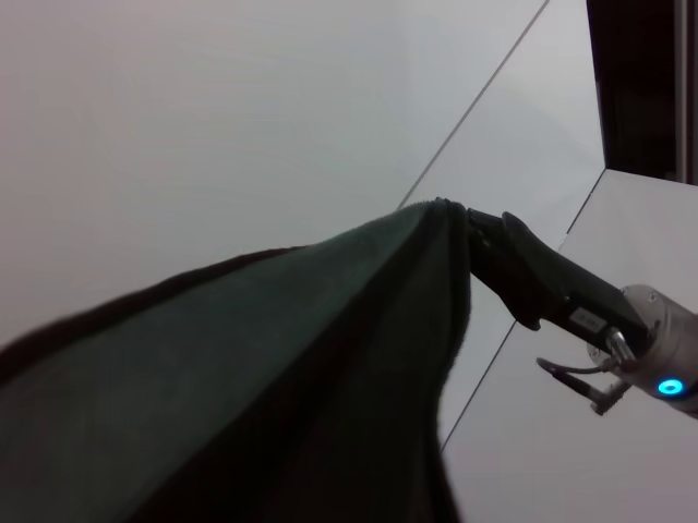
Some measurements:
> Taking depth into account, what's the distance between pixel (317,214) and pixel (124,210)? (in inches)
about 7.9 inches
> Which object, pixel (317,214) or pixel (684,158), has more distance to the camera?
pixel (684,158)
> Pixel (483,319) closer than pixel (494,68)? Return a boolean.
false
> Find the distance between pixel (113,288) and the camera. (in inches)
about 19.8 inches
